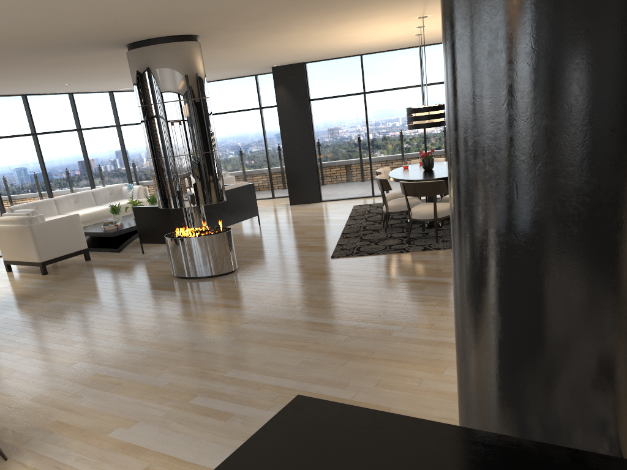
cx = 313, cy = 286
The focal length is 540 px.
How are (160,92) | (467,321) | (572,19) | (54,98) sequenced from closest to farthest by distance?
(572,19) → (467,321) → (160,92) → (54,98)

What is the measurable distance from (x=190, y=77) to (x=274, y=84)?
16.4 ft

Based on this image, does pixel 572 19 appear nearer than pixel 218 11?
Yes

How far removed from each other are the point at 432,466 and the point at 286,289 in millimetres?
4820

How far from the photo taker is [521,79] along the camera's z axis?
175cm

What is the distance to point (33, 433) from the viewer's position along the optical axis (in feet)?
11.6

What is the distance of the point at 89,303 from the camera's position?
6210 millimetres

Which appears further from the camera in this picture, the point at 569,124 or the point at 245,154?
the point at 245,154

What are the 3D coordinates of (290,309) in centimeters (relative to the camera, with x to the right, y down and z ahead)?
(-22, 22, 519)

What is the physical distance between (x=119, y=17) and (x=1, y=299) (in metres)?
4.05

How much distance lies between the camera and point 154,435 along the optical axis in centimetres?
332

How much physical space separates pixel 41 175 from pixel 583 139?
10622mm

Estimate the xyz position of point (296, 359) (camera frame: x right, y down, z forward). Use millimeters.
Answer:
(-128, 555, 4117)

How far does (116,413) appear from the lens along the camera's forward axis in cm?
365

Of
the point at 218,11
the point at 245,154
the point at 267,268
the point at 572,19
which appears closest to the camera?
the point at 572,19

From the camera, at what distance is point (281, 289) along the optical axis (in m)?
5.86

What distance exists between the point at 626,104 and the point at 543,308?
0.73 meters

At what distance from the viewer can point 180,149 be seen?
6.16 meters

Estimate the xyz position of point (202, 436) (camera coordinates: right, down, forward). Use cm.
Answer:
(-67, 90, 324)

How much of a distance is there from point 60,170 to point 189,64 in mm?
5954

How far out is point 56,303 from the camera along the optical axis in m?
6.37

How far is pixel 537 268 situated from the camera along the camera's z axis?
6.32 ft

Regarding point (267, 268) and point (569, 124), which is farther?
point (267, 268)
